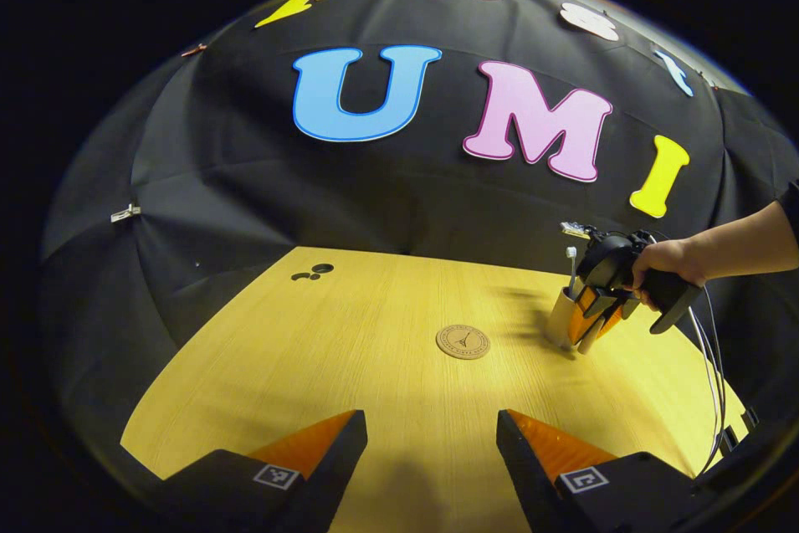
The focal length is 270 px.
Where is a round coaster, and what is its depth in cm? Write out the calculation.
Location: (460, 340)
Edge pixels: (437, 336), (488, 347)
Size in pixels = √((488 − 437)² + (347 − 336)²) = 52 px
Actual size ≈ 8.6 cm
Depth = focal length × actual size ÷ size in pixels = 270 × 8.6 ÷ 52 = 44.7 cm
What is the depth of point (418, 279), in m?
0.600
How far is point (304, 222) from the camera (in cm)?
60.9
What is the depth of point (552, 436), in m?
0.111
